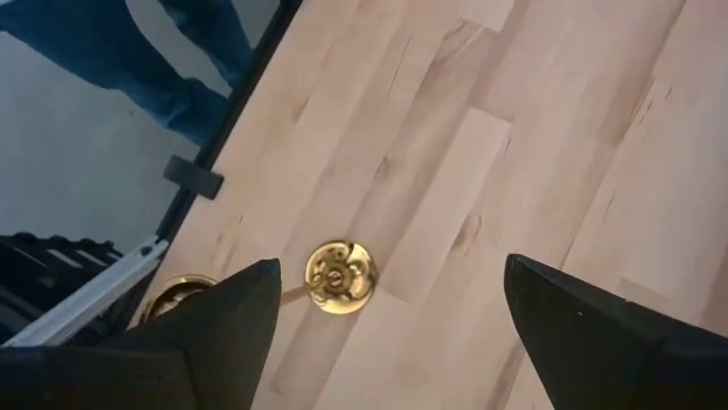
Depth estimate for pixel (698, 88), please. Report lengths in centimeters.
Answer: 32.7
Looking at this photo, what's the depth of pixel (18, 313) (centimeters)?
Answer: 34.9
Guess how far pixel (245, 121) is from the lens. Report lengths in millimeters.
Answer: 370
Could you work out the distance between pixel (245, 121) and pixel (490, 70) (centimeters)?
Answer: 24.5
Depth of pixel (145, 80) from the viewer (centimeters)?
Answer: 74.7
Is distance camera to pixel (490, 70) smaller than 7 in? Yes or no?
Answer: No
